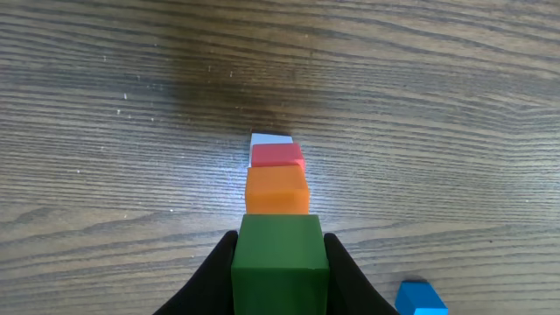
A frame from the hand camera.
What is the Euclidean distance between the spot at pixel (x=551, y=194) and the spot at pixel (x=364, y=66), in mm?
~177 millimeters
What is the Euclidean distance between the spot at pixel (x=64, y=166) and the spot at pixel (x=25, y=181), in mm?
~29 millimeters
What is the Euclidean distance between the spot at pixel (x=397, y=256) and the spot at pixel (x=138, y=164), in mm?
~203 millimeters
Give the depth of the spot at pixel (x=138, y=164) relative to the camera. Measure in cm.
~18.7 centimeters
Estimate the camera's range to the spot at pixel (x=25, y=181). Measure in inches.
~7.4 inches
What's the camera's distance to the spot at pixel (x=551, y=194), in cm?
~21.3 centimeters
